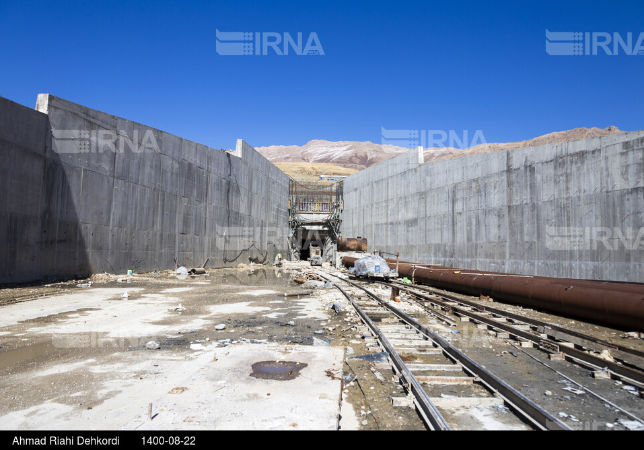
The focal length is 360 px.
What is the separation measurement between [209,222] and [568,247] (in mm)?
23206

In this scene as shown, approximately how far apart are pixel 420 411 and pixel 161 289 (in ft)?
47.0

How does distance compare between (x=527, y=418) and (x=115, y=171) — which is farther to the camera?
(x=115, y=171)

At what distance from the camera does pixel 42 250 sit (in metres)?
15.1

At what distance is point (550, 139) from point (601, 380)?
68.2m

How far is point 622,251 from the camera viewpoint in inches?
585

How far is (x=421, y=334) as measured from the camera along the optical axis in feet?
26.0

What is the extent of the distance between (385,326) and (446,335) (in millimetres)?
1428

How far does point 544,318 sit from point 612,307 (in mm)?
1851

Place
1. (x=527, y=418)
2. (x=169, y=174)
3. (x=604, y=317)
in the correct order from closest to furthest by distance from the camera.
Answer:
1. (x=527, y=418)
2. (x=604, y=317)
3. (x=169, y=174)

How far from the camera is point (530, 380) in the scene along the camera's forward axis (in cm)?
538

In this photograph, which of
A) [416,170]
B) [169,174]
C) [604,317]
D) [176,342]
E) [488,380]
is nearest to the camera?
[488,380]

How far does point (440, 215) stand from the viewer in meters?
26.2

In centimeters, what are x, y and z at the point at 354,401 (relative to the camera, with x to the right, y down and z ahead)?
(39, 214, 437)

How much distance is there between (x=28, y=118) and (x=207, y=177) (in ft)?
44.3

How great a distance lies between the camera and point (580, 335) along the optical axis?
779 centimetres

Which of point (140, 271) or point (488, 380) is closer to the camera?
point (488, 380)

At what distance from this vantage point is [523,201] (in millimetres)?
19449

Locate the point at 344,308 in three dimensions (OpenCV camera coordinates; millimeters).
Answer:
(716, 2685, 11618)

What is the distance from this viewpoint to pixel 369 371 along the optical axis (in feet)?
18.3

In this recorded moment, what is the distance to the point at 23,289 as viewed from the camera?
1335cm

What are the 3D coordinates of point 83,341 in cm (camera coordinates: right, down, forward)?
(-470, 229, 709)

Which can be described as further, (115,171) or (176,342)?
(115,171)
